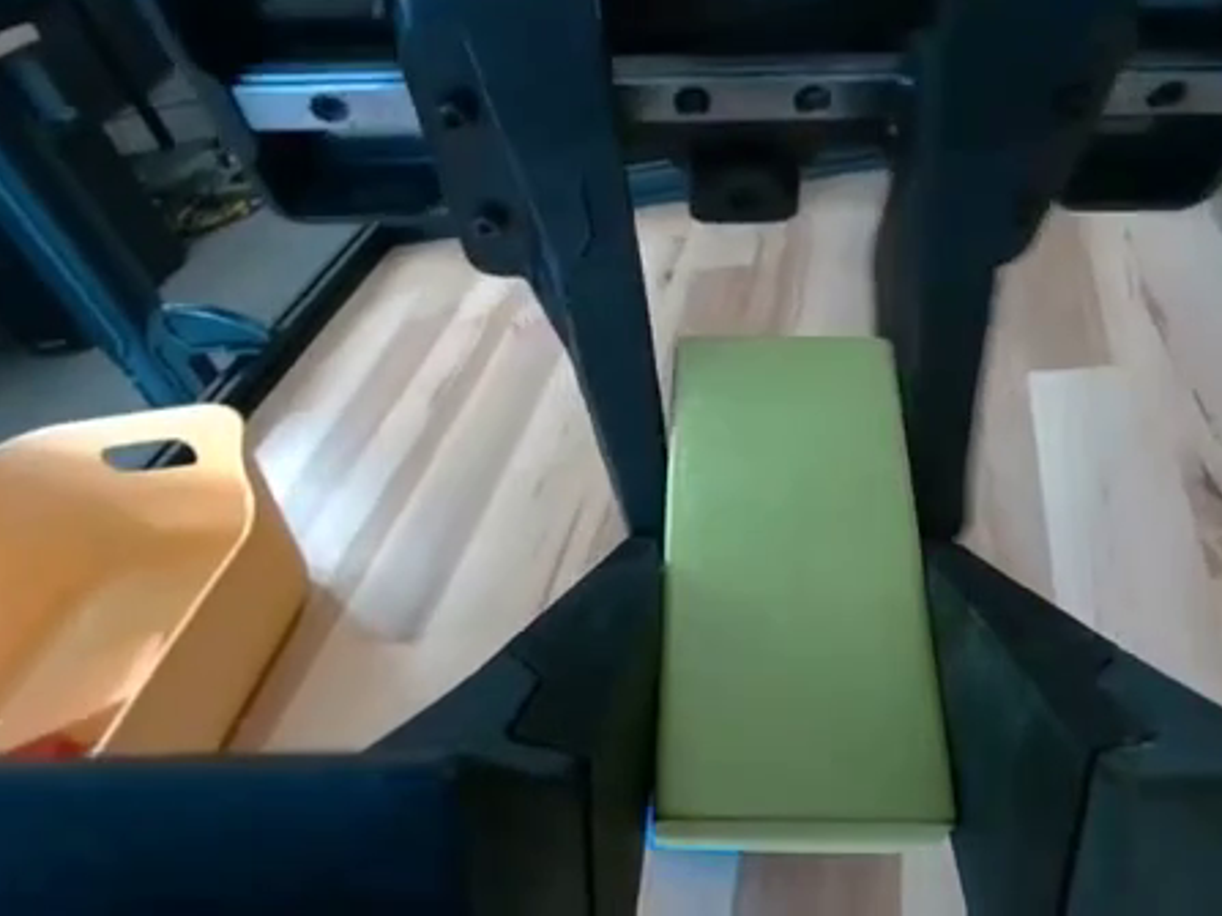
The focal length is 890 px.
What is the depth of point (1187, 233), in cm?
39.3
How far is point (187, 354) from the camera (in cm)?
53.8
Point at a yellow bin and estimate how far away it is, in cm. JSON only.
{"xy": [58, 616], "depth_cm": 37.8}
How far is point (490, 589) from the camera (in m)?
0.341
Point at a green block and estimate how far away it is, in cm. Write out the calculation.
Position in the image: (799, 715)
Edges: (668, 594), (922, 594)
Size in the image = 922 - 668 = 254 px
Physical size ~ 2.7 cm
Distance from the camera = focal length * physical size / size in the image = 890 * 2.7 / 254 = 9.5 cm
